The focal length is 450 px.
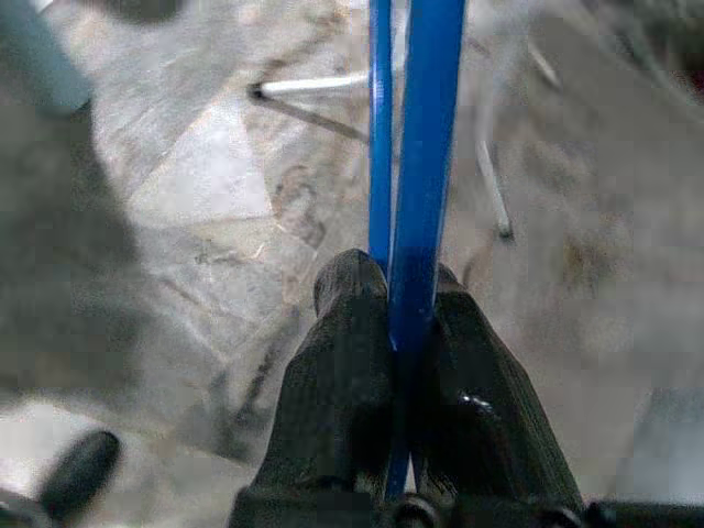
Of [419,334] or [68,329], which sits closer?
[419,334]

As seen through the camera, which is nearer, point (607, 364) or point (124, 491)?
point (124, 491)

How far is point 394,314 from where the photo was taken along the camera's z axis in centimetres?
6.6

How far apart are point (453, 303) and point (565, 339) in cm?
95.2

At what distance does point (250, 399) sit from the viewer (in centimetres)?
69.2

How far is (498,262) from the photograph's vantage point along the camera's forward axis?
0.91 meters

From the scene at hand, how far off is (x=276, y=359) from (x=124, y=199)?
0.35m

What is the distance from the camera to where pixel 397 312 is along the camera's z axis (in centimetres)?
6.5

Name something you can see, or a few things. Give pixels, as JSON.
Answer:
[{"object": "blue hanger", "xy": [417, 166]}]

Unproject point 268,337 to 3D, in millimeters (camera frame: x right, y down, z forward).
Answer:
(-133, 125, 724)

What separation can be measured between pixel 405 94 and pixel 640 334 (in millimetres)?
1131

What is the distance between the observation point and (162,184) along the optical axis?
2.409ft

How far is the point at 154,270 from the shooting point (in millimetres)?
694

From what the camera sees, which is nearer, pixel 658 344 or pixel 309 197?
pixel 309 197

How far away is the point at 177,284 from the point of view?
27.57 inches

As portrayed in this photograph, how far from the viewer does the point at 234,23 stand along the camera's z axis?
0.85 meters

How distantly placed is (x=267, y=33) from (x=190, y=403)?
686 mm

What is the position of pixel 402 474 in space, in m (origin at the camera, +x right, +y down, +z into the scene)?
(0.008, 0.035, 0.073)
